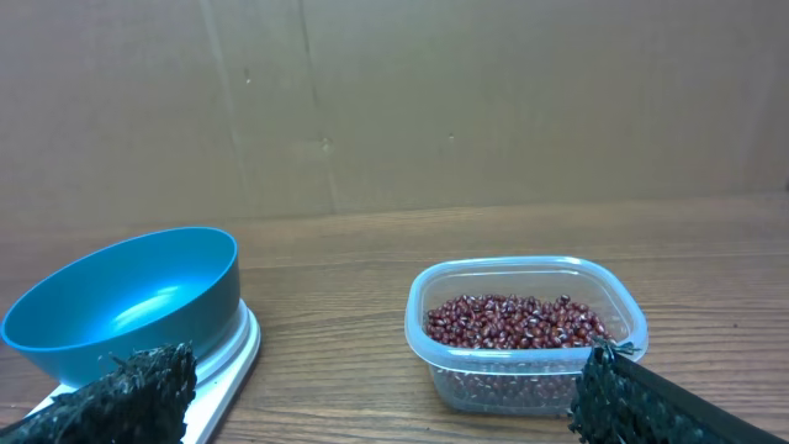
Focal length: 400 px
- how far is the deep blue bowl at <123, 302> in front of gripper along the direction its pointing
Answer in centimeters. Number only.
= 24
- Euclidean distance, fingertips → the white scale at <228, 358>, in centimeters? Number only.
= 28
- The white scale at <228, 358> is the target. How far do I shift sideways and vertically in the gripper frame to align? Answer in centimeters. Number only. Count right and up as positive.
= (-14, -17)
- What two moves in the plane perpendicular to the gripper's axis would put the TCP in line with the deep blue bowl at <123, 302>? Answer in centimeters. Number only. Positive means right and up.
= (-26, -16)
